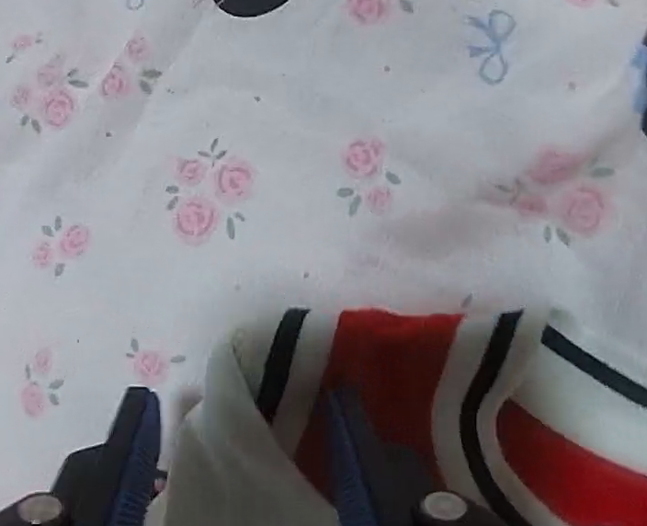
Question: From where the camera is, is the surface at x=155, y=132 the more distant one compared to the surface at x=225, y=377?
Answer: yes

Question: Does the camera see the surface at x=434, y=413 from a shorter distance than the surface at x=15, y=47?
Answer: yes

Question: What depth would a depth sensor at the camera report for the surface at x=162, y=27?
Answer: 15.8 cm

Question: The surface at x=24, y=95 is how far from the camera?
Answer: 17.4 cm

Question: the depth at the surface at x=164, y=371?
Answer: 14.8 cm

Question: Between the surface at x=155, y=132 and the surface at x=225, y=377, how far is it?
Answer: 7.7 cm

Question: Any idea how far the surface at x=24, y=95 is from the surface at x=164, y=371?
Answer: 11.2 cm

